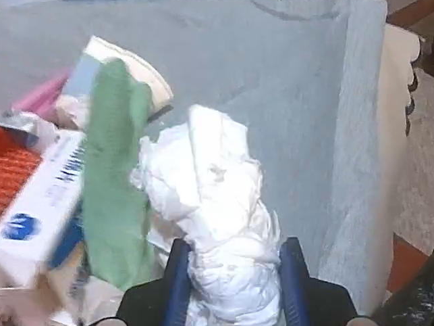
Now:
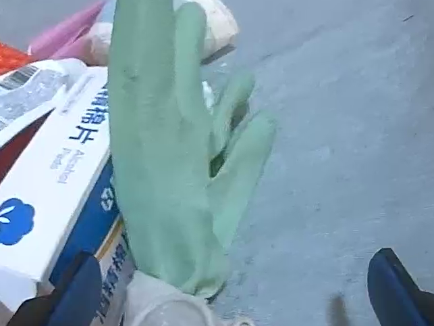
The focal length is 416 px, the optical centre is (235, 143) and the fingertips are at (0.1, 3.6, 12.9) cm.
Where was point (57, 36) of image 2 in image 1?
[33, 96]
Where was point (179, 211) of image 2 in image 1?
[122, 238]
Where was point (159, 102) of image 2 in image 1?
[115, 165]
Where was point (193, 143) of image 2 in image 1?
[135, 192]
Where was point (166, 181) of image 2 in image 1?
[115, 218]
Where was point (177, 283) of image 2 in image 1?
[118, 285]
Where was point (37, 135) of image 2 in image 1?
[34, 174]
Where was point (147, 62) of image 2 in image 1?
[109, 139]
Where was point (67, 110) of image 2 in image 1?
[54, 160]
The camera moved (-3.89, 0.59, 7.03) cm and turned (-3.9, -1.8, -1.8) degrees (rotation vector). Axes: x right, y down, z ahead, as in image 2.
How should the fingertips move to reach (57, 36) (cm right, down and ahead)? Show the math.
In image 1: (33, 96)
Lens distortion: too large to triangulate
Depth ≈ 25.9 cm
Right of the camera ≈ -12.2 cm
Down from the camera ≈ -7.3 cm
From the fingertips = (right, down, depth) - fingertips = (-12.2, -7.3, 25.9) - (0.1, 3.6, 12.9) = (-12.3, -10.9, 13.0) cm
Between the fingers? no
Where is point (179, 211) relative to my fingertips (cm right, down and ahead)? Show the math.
In image 1: (122, 238)
Lens distortion: too large to triangulate
Depth ≈ 13.8 cm
Right of the camera = (x - centre x) × depth / focal length = (179 - 235) × 13.8 / 416 = -1.9 cm
Down from the camera = (y - centre y) × depth / focal length = (211 - 143) × 13.8 / 416 = 2.3 cm
From the fingertips = (right, down, depth) - fingertips = (-1.9, 2.3, 13.8) - (0.1, 3.6, 12.9) = (-2.0, -1.3, 0.9) cm
Between the fingers? maybe
